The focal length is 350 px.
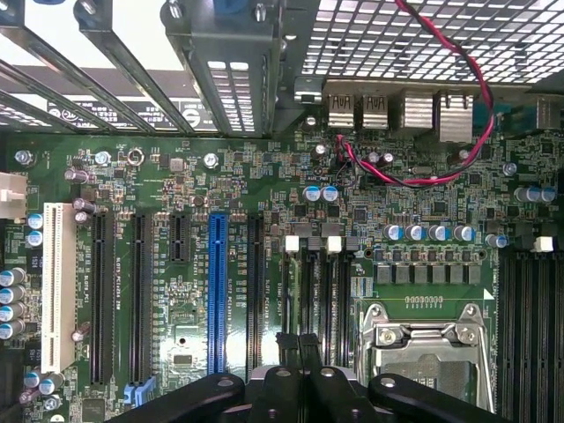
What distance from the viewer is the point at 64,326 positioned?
178mm

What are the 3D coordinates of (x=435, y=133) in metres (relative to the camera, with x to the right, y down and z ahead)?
(0.077, -0.041, 0.172)

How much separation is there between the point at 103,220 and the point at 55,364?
0.08 meters

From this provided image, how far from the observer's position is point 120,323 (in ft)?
0.62

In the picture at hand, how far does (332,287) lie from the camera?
0.19 m

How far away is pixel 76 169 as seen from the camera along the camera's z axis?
0.594ft

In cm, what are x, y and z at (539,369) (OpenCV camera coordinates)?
(15.0, 8.9, 19.9)

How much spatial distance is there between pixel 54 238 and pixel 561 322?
0.28 m

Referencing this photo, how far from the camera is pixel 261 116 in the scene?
0.509ft

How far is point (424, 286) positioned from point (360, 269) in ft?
0.13

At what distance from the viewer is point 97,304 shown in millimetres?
186

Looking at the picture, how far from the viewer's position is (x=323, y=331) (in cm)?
19.3

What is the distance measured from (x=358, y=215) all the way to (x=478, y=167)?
0.250ft

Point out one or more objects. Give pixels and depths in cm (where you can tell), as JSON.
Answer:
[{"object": "red-and-black cable", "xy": [441, 179]}, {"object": "small capacitors", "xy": [438, 233], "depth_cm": 19.3}, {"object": "processor socket", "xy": [423, 352], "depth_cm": 19.1}]

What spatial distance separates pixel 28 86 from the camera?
12.4 centimetres

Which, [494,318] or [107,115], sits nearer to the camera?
[107,115]
